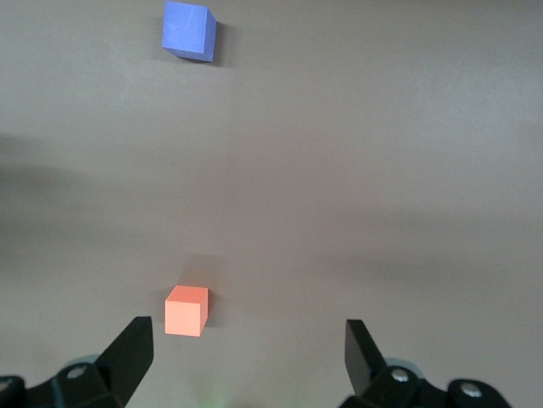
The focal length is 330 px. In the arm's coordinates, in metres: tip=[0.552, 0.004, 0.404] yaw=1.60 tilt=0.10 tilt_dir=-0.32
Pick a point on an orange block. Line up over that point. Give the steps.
Orange block: pixel (187, 310)
Going straight down, the gripper lands at: (272, 192)
Offset right in the image ~ -0.144 m
Offset up in the image ~ -0.191 m
Image right, in the arm's axes = (cos(yaw), sin(yaw)) = (cos(1.60), sin(1.60)) = (-0.029, 1.000)
Image up, in the arm's axes = (-sin(yaw), cos(yaw)) = (-1.000, -0.029)
Move = offset right * image right + offset up * image up = -0.144 * (-0.029, 1.000) + (-0.191) * (-1.000, -0.029) = (0.195, -0.138) m
Target = tip + move = (0.552, 0.004) + (0.195, -0.138) = (0.747, -0.134) m
Distance to move = sqrt(0.195**2 + (-0.138)**2) = 0.239 m
Lined up already (within 0.02 m)? 0.239 >= 0.02, so no
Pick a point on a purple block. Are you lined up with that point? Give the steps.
Purple block: pixel (187, 30)
Going straight down, the gripper lands at: (272, 192)
Offset right in the image ~ -0.112 m
Offset up in the image ~ 0.237 m
Image right, in the arm's axes = (cos(yaw), sin(yaw)) = (cos(1.60), sin(1.60)) = (-0.029, 1.000)
Image up, in the arm's axes = (-sin(yaw), cos(yaw)) = (-1.000, -0.029)
Move = offset right * image right + offset up * image up = -0.112 * (-0.029, 1.000) + 0.237 * (-1.000, -0.029) = (-0.234, -0.119) m
Target = tip + move = (0.552, 0.004) + (-0.234, -0.119) = (0.318, -0.115) m
Distance to move = sqrt((-0.234)**2 + (-0.119)**2) = 0.263 m
Lined up (within 0.02 m)? 0.263 >= 0.02, so no
